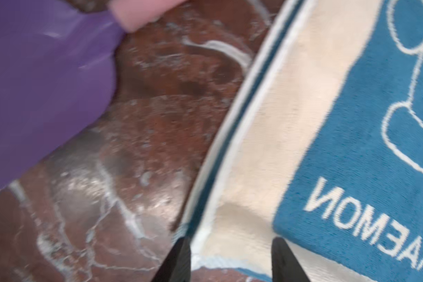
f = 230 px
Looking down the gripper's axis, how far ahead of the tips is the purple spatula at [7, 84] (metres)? 0.044 metres
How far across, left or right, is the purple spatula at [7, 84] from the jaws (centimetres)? Left by 10.3 centimetres
